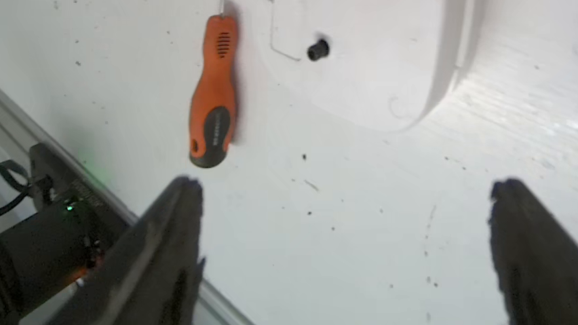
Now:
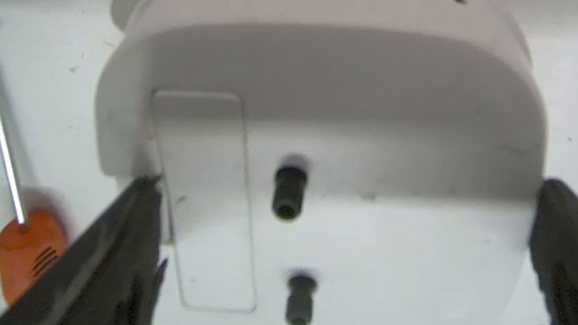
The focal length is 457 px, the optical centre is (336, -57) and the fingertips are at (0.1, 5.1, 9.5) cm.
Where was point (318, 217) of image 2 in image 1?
out of view
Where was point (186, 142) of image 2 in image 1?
out of view
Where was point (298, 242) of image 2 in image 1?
[323, 13]
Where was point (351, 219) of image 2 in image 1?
[348, 3]
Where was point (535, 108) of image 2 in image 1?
out of view
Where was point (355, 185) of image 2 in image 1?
out of view
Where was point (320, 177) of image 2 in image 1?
out of view
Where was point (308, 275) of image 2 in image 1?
[325, 40]
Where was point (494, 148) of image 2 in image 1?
out of view
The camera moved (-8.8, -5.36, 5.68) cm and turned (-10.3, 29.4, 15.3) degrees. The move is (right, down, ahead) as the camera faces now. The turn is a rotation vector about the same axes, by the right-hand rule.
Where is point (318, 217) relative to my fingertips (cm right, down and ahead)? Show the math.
Match in image 1: out of view, so can't triangulate
Depth by eye ≈ 9.0 cm
Right of the camera ≈ -0.4 cm
Down from the camera ≈ 5.1 cm
Offset = (right, down, depth) - fingertips = (-0.4, 5.1, 9.0) - (0.1, 5.1, 9.5) = (-0.5, 0.0, -0.5) cm
Would the fingertips close on that exact spot? yes
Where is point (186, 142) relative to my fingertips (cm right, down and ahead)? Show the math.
Match in image 1: out of view, so can't triangulate
Depth by eye ≈ 8.5 cm
Right of the camera ≈ -2.8 cm
Down from the camera ≈ 3.5 cm
Offset = (right, down, depth) - fingertips = (-2.8, 3.5, 8.5) - (0.1, 5.1, 9.5) = (-2.9, -1.6, -1.0) cm
Would the fingertips close on that exact spot? no
